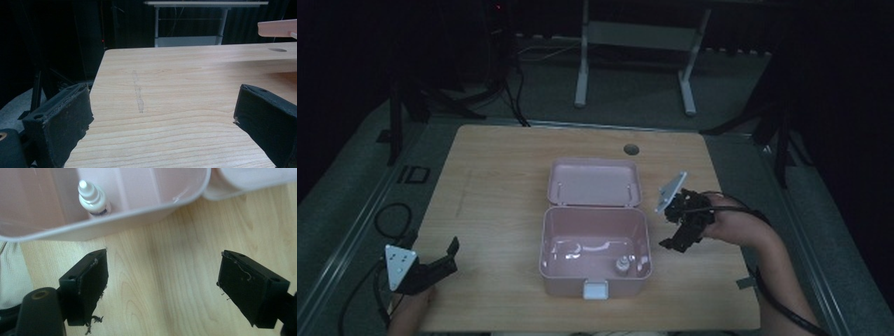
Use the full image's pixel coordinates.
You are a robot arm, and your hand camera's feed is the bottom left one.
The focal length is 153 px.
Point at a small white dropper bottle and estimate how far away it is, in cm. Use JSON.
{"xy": [93, 200], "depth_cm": 15.5}
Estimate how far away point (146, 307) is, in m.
0.237
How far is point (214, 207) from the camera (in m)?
0.243
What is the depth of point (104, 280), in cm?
9.5
